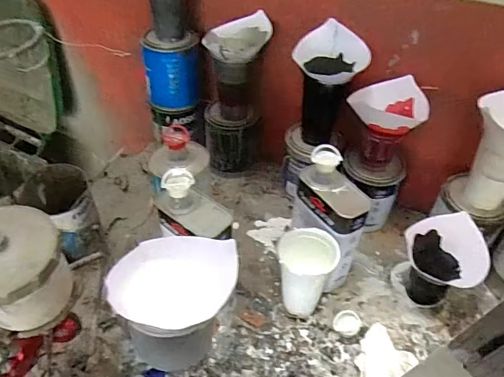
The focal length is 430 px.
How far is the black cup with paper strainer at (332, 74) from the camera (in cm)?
73.2
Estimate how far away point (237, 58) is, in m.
0.726
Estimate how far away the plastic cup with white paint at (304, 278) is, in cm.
64.3
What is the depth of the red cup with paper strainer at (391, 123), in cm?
70.5
